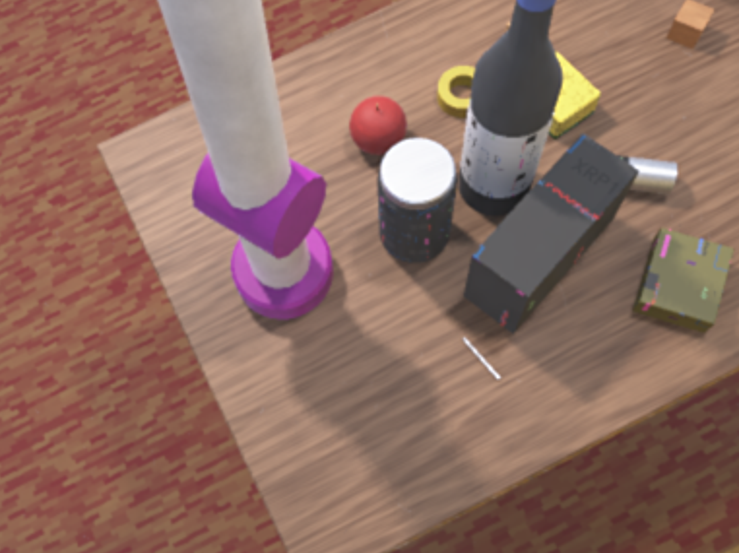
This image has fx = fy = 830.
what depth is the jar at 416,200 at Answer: The camera is 75.8cm from the jar at 416,200.
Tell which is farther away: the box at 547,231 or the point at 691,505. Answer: the point at 691,505
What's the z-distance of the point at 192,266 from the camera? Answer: The depth is 88.4cm.
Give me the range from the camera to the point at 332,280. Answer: About 87.3cm.
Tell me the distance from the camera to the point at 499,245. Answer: 77.1cm from the camera.
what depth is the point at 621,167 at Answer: Estimated at 79.8cm.
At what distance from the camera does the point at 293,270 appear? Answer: Roughly 80.9cm from the viewpoint.
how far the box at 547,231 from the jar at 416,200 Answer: It comes to 12.4cm.
